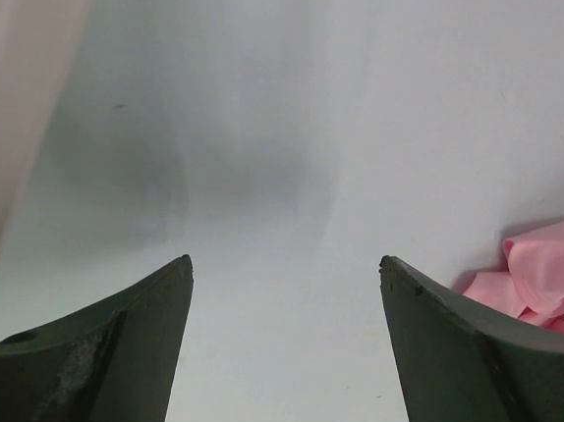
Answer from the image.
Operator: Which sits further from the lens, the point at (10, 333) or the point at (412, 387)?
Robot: the point at (10, 333)
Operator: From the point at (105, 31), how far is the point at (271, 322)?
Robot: 5.9 in
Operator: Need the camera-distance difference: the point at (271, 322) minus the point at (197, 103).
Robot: 2.2 in
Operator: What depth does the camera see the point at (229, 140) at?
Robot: 6.2 in
